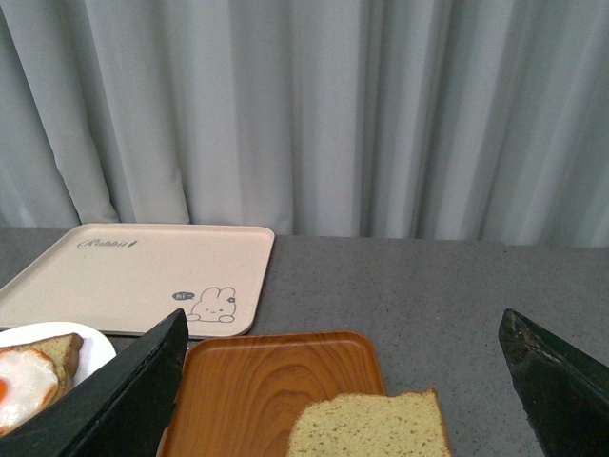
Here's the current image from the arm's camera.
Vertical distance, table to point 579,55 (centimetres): 30.1
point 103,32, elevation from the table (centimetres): 33.5
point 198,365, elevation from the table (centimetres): 0.0
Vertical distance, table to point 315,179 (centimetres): 10.6
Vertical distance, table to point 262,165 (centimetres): 13.6
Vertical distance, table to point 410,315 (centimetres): 0.0
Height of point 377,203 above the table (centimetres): 5.4
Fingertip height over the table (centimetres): 28.3
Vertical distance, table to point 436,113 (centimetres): 21.2
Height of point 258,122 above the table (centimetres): 20.7
